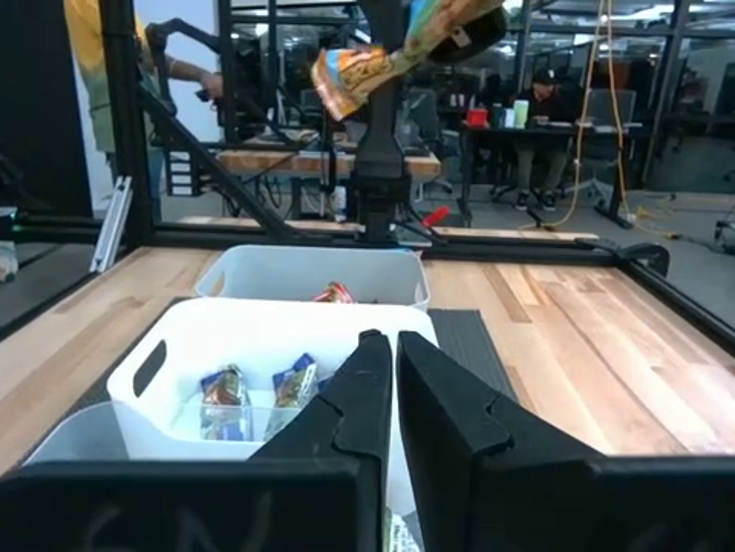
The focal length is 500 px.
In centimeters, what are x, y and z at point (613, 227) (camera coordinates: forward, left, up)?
(400.9, -196.5, 38.7)

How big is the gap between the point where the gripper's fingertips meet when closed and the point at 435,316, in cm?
46.3

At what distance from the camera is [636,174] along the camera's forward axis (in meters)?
4.440

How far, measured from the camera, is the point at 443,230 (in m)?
0.830

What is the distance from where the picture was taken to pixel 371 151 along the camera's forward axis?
68.0 cm

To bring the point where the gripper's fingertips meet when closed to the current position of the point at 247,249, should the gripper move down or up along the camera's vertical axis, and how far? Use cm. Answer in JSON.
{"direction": "up", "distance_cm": 4.6}

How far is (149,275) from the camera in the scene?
2.122 feet

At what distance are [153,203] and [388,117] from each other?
37.5 cm

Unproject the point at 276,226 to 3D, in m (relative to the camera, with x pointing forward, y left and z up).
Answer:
(0.741, 0.136, 0.074)

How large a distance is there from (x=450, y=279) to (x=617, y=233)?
3678 millimetres

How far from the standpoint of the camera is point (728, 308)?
267.1 centimetres

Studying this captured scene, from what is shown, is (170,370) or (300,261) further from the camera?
(300,261)

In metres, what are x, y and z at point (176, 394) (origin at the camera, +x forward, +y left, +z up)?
(0.370, 0.143, -0.089)

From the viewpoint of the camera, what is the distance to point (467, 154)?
3989mm

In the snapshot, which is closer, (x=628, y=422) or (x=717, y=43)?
(x=628, y=422)

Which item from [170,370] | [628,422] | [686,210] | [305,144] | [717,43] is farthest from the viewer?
[686,210]

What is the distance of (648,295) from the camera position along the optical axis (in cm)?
65.2

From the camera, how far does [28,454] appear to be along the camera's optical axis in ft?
1.087

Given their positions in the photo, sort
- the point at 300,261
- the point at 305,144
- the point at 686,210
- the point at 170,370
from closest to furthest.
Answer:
the point at 170,370 → the point at 300,261 → the point at 305,144 → the point at 686,210

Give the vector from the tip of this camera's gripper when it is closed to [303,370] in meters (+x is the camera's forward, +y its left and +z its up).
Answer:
(0.281, 0.058, -0.055)

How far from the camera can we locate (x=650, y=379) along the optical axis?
0.458m

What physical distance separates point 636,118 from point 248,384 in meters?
4.647

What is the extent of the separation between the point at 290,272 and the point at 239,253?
0.055m

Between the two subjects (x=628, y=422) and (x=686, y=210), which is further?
(x=686, y=210)

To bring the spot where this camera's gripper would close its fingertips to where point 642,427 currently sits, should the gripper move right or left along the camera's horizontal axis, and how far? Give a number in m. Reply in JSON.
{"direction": "right", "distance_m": 0.207}

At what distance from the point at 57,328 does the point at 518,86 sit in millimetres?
4231

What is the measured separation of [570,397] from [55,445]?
379mm
